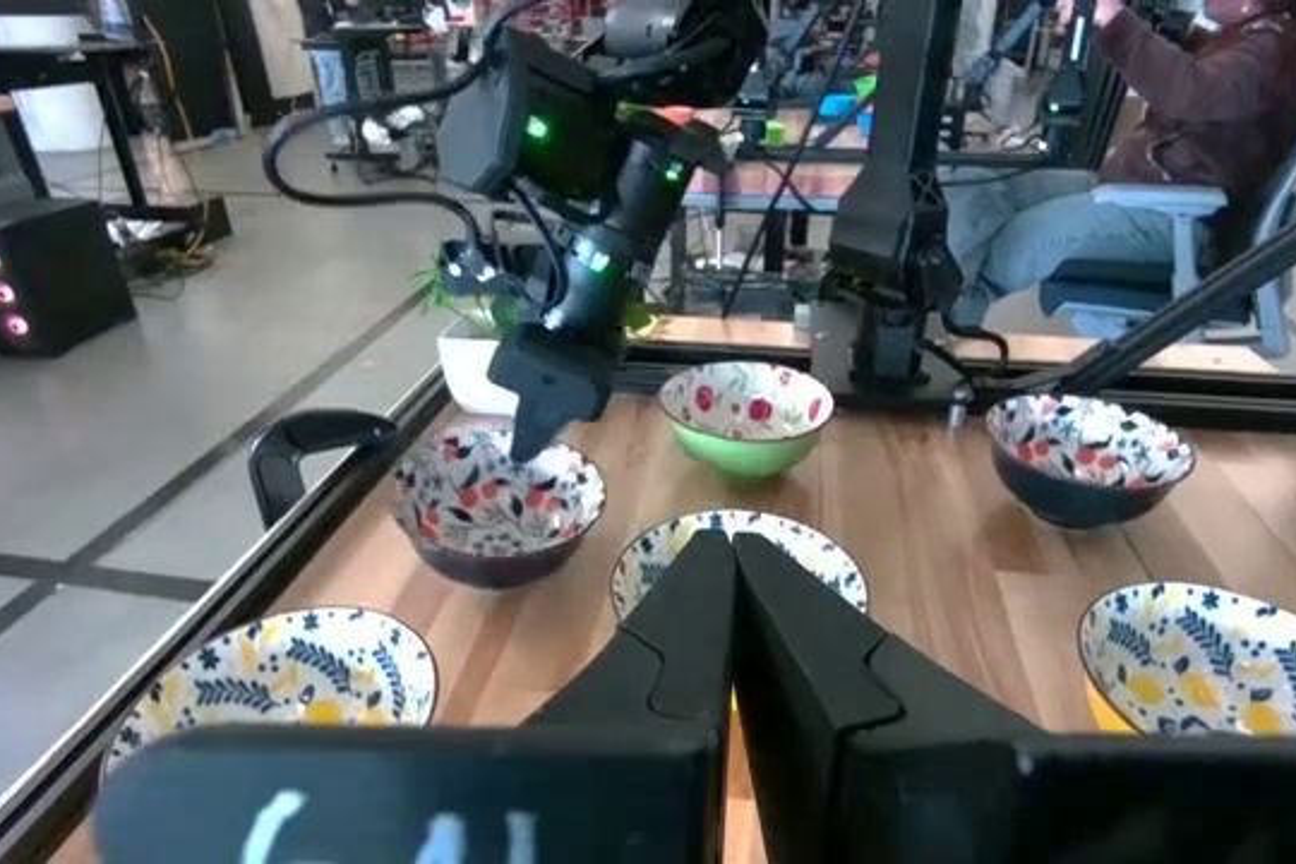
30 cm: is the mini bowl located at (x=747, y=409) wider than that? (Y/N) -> N.
